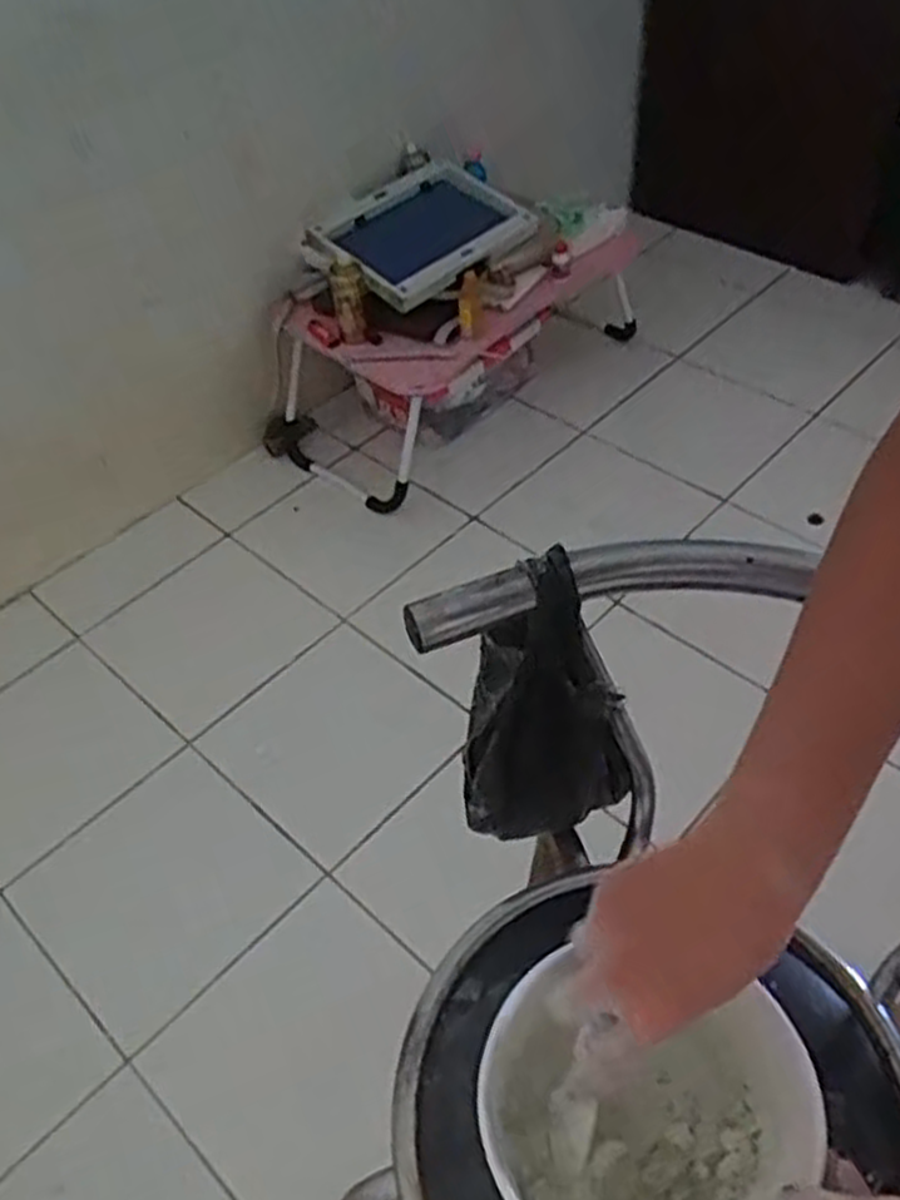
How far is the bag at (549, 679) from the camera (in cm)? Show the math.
Edges: (549, 549), (618, 803)
Actual size ≈ 18.2 cm
Apparent size = √((618 − 549)² + (803 − 549)²) = 263 px
Focal length ≈ 940 px
Distance from the camera = focal length × actual size / apparent size = 940 × 18.2 / 263 = 65.0 cm
